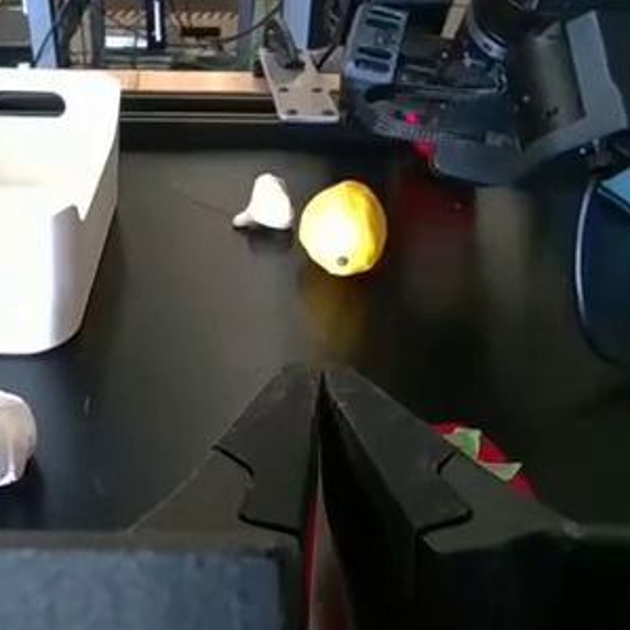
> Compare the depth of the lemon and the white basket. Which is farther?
white basket
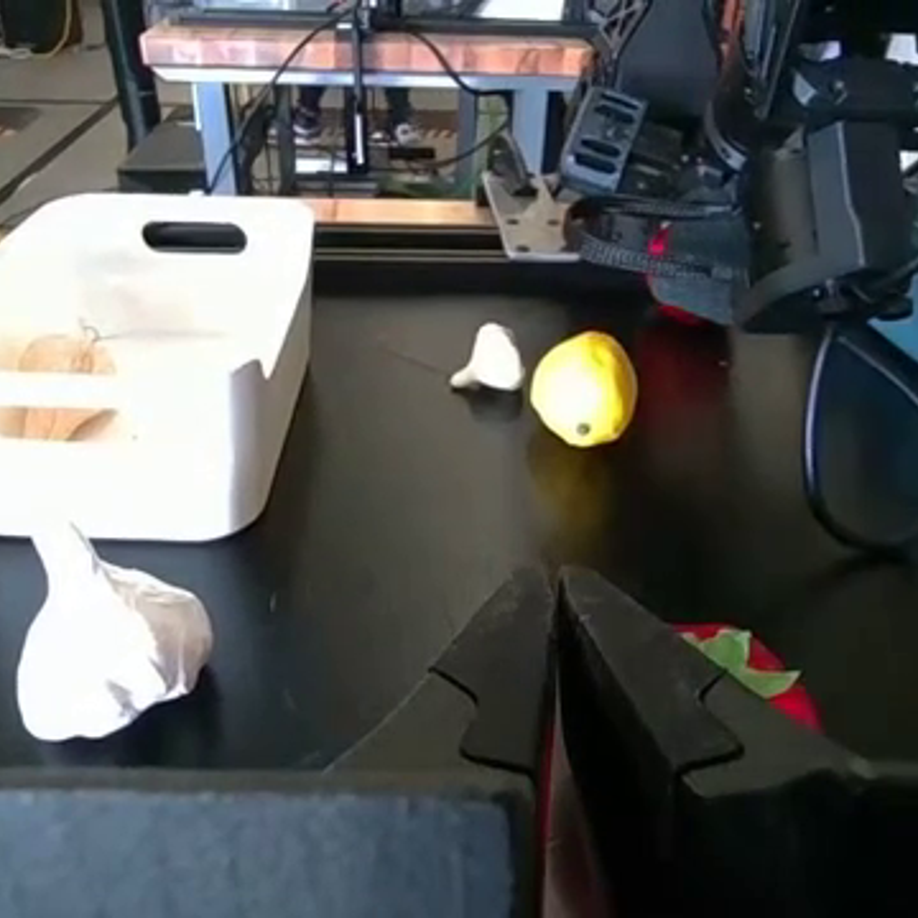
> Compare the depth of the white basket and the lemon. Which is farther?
white basket
